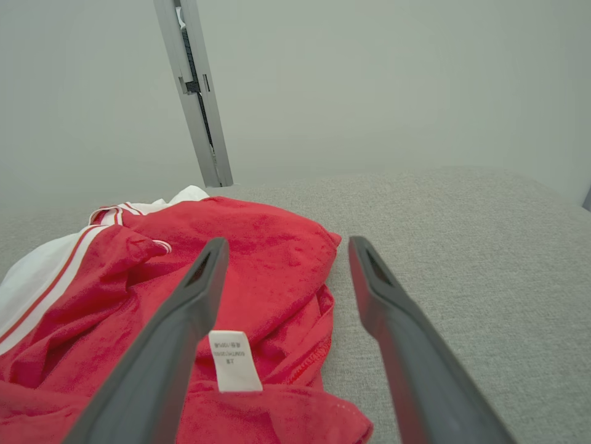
Judging by depth only, is the garment located at (263, 259) nearer to the viewer than the grey post located at (197, 92)? yes
Judging by depth only, is the point at (287, 19) nearer to the viewer than the point at (298, 301)? no
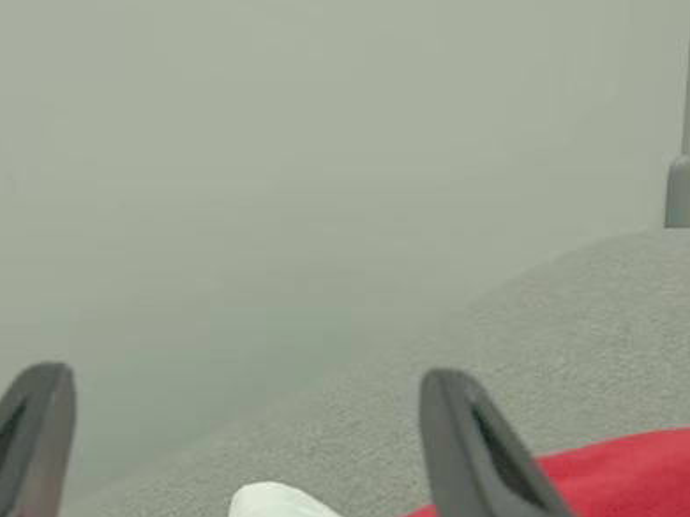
Judging by depth only, is the point at (96, 209) nearer to the viewer than the point at (477, 6)? yes
Judging by depth only, is the point at (653, 390) nearer to the viewer than the point at (487, 16)? yes
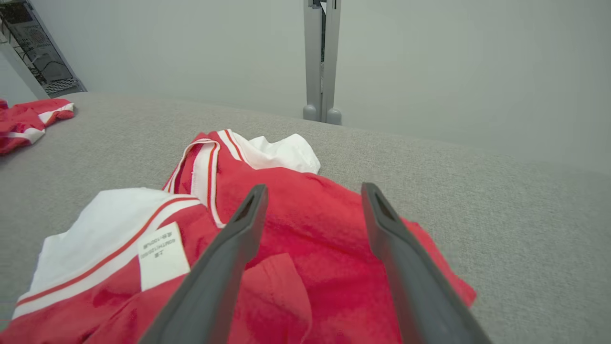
Judging by depth only, is the point at (321, 47) nearer to the viewer than the red cloth located at (296, 225)? no
Judging by depth only, is the point at (179, 317) nearer to the viewer than the point at (54, 253)? yes
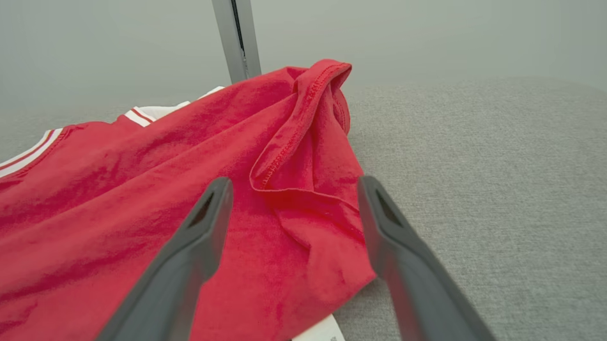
Judging by depth only, is the point at (571, 296) nearer to the viewer than the point at (57, 156)? yes
Judging by depth only, is the point at (552, 6) nearer to the viewer than the point at (493, 150)? no
